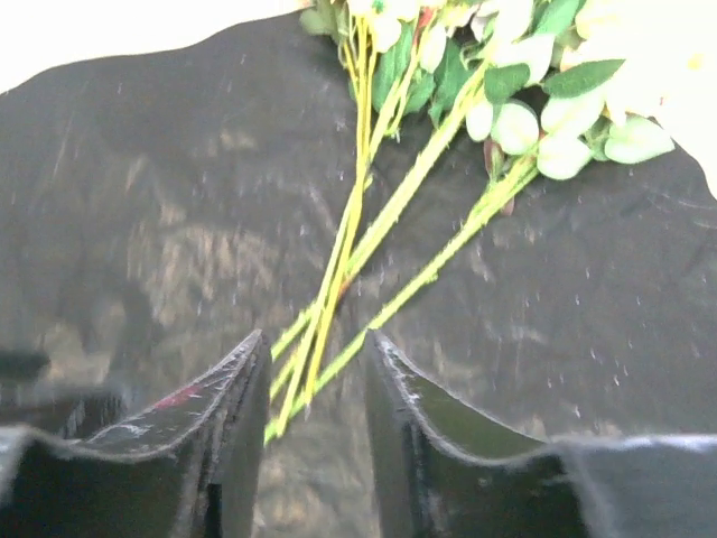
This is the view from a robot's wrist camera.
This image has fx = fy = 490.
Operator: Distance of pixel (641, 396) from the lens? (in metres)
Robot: 0.331m
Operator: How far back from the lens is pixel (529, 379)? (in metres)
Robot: 0.331m
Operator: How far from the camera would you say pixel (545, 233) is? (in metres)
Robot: 0.366m
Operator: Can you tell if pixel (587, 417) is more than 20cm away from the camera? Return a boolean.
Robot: True
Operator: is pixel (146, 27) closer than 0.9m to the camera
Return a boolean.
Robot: True
